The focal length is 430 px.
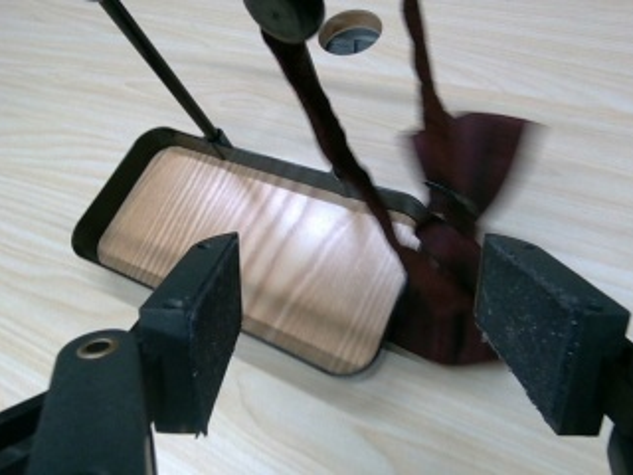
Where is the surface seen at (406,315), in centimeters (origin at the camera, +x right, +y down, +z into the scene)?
(4.7, 4.1, 22.3)

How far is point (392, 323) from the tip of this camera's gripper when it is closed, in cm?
11.9

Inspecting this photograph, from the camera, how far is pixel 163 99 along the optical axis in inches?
13.51

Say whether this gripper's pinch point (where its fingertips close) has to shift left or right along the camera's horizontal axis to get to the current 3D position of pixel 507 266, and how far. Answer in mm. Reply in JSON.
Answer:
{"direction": "right", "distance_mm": 30}

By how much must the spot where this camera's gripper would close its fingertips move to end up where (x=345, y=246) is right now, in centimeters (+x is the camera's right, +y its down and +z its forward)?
(0.6, -0.3, 13.2)

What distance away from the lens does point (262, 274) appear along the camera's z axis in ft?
0.816

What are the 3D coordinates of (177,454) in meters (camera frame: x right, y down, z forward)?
(-0.073, 0.114, 0.224)

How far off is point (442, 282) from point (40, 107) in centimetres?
36.9

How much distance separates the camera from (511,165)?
247 mm

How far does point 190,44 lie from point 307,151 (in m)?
0.163

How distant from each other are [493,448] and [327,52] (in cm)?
28.1

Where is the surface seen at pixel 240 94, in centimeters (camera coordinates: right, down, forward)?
(-5.7, -10.8, 32.5)

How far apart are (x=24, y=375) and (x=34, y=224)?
4.38 inches

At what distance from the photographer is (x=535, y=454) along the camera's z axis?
0.624 feet

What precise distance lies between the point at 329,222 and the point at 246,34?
0.197 m

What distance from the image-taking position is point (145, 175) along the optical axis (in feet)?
0.977

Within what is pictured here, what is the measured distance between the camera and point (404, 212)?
236mm

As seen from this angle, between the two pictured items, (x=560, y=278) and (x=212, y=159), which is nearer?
(x=560, y=278)

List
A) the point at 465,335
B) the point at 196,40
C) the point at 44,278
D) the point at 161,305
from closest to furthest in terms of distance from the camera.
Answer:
the point at 161,305 < the point at 465,335 < the point at 44,278 < the point at 196,40

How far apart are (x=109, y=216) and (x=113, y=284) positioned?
0.045 meters

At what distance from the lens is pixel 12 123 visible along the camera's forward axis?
372 millimetres

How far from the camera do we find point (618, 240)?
21.8 centimetres

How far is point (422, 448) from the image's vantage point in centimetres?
20.1

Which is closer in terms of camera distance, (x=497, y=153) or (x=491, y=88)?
(x=497, y=153)

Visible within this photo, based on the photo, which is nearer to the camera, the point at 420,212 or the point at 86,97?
the point at 420,212

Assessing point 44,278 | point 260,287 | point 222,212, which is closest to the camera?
point 260,287

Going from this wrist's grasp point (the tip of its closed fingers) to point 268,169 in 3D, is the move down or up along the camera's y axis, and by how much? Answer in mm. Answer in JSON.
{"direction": "up", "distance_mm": 52}
